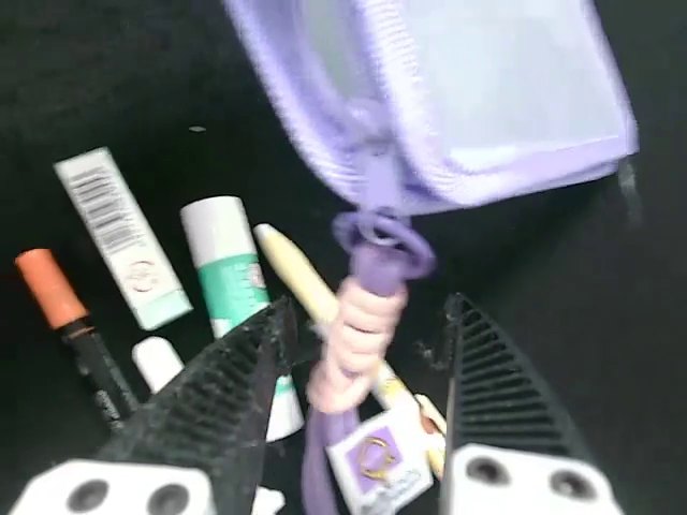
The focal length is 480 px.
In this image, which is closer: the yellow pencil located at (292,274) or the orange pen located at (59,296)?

Closer: the orange pen

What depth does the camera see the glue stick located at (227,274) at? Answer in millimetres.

Approximately 162 millimetres.

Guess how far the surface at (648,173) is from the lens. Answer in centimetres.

Looks like 24.6 centimetres.

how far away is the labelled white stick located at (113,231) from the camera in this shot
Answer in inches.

The camera is 6.3 inches from the labelled white stick located at (113,231).

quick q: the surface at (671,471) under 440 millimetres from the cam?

Yes.

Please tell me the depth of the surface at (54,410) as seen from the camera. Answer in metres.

0.150 metres, roughly.

